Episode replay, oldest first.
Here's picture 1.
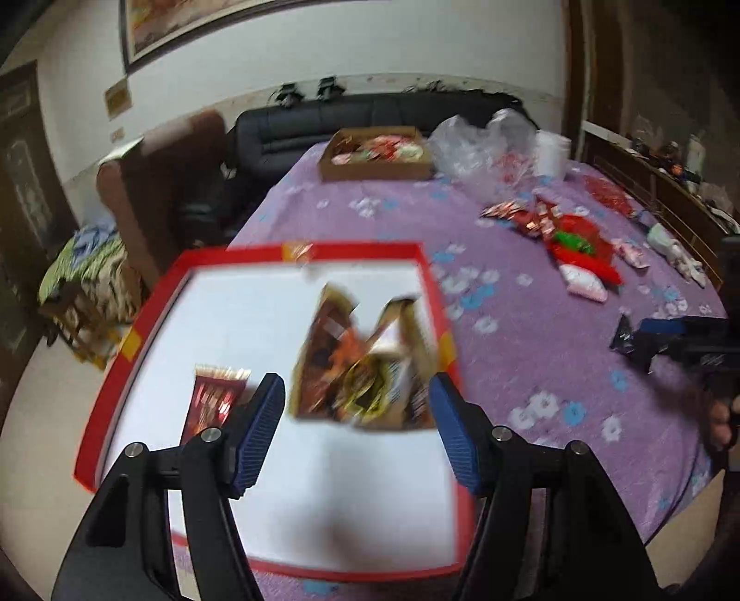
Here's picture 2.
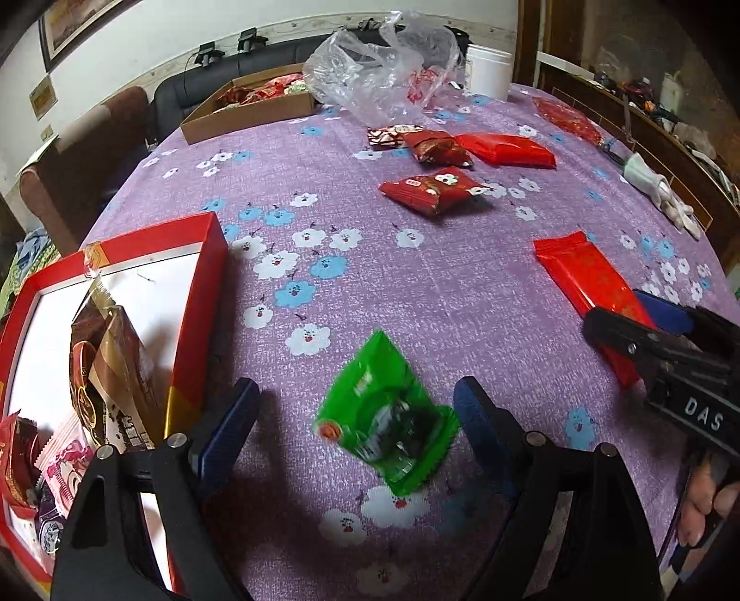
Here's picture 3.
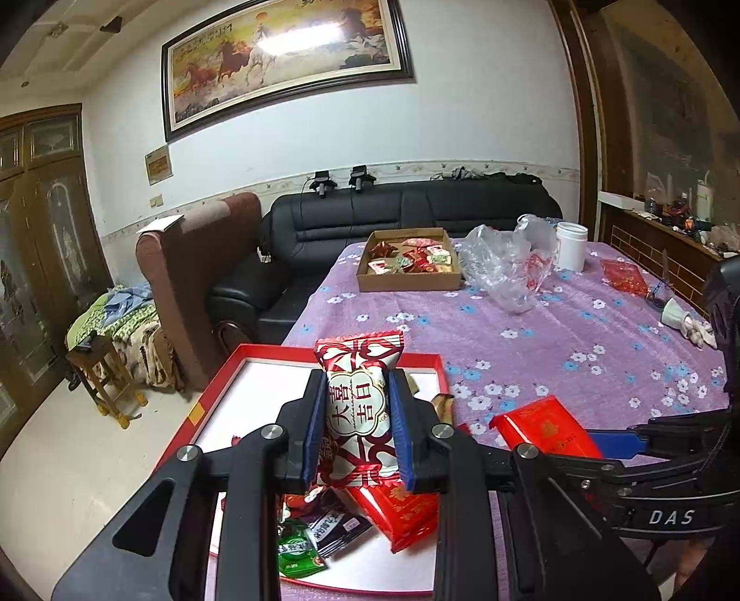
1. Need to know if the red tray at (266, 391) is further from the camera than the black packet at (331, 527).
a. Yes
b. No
a. Yes
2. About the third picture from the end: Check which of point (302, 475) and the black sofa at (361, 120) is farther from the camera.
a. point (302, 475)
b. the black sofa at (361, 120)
b. the black sofa at (361, 120)
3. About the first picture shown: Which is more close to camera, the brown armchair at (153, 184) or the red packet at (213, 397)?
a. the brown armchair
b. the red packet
b. the red packet
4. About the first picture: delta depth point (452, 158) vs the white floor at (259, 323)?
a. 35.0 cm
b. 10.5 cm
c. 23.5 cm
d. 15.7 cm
d. 15.7 cm
